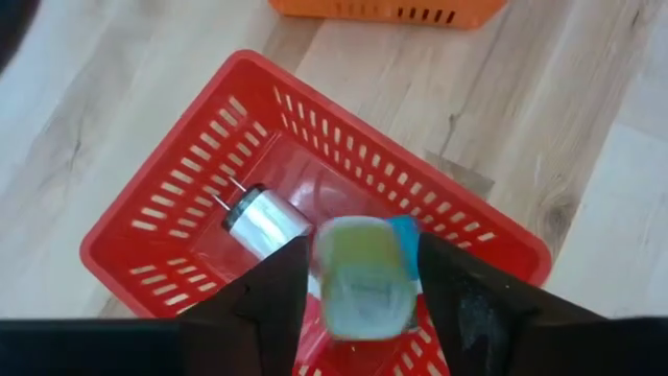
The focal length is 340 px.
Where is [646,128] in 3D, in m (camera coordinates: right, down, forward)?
(0.170, -0.034, 0.183)

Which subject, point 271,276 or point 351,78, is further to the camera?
point 351,78

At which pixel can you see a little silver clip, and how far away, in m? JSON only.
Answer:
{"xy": [263, 221], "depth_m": 0.156}

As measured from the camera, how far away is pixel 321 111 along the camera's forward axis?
0.142 metres

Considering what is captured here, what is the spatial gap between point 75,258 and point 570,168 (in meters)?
0.288

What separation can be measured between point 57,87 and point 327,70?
0.178 metres

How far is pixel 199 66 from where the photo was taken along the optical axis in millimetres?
213

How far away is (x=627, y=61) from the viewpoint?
190 millimetres

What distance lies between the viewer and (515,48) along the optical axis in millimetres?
197

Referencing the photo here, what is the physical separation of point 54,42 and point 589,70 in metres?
0.337

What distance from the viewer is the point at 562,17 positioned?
0.198 metres

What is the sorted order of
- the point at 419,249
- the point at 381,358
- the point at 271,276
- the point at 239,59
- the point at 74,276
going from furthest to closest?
the point at 74,276 > the point at 381,358 > the point at 239,59 > the point at 419,249 > the point at 271,276

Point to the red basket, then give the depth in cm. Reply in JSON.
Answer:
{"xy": [167, 198], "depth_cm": 15.9}

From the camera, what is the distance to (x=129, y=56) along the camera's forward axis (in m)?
0.219

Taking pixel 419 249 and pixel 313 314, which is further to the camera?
pixel 313 314

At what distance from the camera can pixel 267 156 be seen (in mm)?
196

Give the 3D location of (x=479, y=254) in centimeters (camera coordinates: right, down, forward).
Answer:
(6.4, 2.8, 15.0)

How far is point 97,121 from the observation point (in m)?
0.213

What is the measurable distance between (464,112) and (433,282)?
0.431 feet
